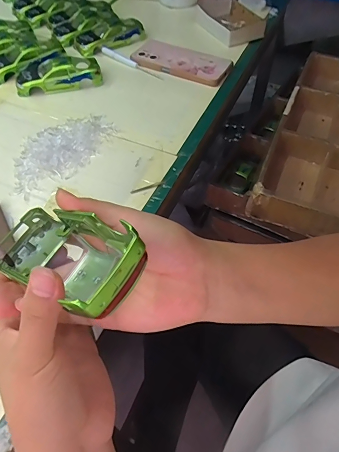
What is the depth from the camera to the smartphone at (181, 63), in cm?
57.7
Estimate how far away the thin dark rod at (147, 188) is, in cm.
41.2
